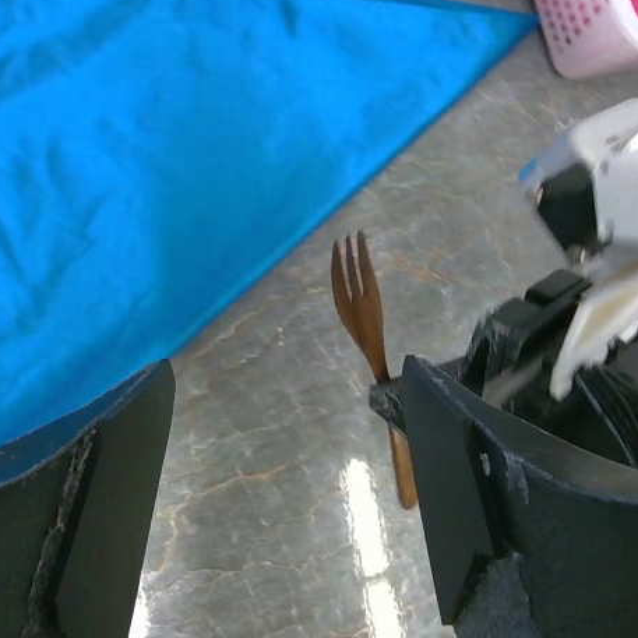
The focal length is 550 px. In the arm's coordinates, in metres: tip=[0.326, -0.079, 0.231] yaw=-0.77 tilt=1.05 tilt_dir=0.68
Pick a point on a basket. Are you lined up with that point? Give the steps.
Basket: pixel (596, 36)
Where the gripper would land if lowered vertically: (225, 385)
Error right in the image ≈ 0.247 m
Error up in the image ≈ 0.235 m
Image right, in the arm's axes = (cos(yaw), sin(yaw)) = (cos(-0.77), sin(-0.77)) = (0.718, -0.696)
Image up, in the arm's axes = (-sin(yaw), cos(yaw)) = (0.696, 0.718)
Move = error right × image right + error up × image up = 0.247 × (0.718, -0.696) + 0.235 × (0.696, 0.718) = (0.341, -0.003) m
New position = tip + move = (0.326, -0.079) + (0.341, -0.003) = (0.667, -0.082) m
Distance to move = √(0.341² + (-0.003)²) = 0.341 m
Lined up (within 0.02 m)? 0.341 ≥ 0.02, so no
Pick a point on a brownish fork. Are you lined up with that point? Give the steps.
Brownish fork: pixel (358, 296)
Where the gripper would land if lowered vertically: (225, 385)
Error right in the image ≈ 0.056 m
Error up in the image ≈ 0.041 m
Image right, in the arm's axes = (cos(yaw), sin(yaw)) = (cos(-0.77), sin(-0.77)) = (0.718, -0.696)
Image up, in the arm's axes = (-sin(yaw), cos(yaw)) = (0.696, 0.718)
Move = error right × image right + error up × image up = 0.056 × (0.718, -0.696) + 0.041 × (0.696, 0.718) = (0.069, -0.010) m
New position = tip + move = (0.326, -0.079) + (0.069, -0.010) = (0.395, -0.089) m
Distance to move = √(0.069² + (-0.010)²) = 0.070 m
Lined up (within 0.02 m)? 0.070 ≥ 0.02, so no
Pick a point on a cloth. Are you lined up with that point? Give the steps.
Cloth: pixel (91, 150)
Where the gripper would land if lowered vertically: (225, 385)
Error right in the image ≈ -0.090 m
Error up in the image ≈ 0.152 m
Image right, in the arm's axes = (cos(yaw), sin(yaw)) = (cos(-0.77), sin(-0.77)) = (0.718, -0.696)
Image up, in the arm's axes = (-sin(yaw), cos(yaw)) = (0.696, 0.718)
Move = error right × image right + error up × image up = -0.090 × (0.718, -0.696) + 0.152 × (0.696, 0.718) = (0.041, 0.172) m
New position = tip + move = (0.326, -0.079) + (0.041, 0.172) = (0.367, 0.093) m
Distance to move = √(0.041² + 0.172²) = 0.177 m
Lined up (within 0.02 m)? 0.177 ≥ 0.02, so no
